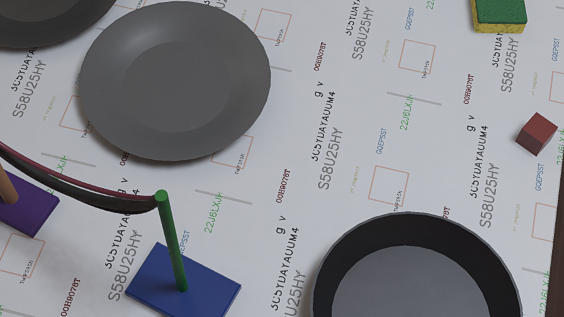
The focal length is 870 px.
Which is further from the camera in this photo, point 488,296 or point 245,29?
point 245,29

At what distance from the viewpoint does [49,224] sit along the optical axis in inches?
41.95

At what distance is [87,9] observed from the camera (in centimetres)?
121.0

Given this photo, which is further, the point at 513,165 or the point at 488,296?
the point at 513,165

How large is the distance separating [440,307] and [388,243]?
0.320 feet

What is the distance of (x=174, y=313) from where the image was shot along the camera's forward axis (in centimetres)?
100.0

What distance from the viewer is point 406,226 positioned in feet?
3.421

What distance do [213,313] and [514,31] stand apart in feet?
1.895

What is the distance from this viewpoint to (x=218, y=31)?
3.914 ft

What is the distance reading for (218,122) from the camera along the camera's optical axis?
1.131m

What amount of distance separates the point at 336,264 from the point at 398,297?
0.274ft

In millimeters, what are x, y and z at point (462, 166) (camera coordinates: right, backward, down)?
(231, -1115, 11)

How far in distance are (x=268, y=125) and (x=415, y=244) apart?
0.248m

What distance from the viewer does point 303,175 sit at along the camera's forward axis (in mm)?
1105

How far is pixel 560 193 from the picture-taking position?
1371 mm

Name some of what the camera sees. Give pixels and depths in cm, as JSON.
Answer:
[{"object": "cube", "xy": [536, 134], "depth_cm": 110.1}, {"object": "plate", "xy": [174, 80], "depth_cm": 116.5}]

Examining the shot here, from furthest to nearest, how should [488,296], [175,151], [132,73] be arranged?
[132,73]
[175,151]
[488,296]

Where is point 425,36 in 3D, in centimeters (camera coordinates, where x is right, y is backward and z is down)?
(20.0, -121.2, -17.0)
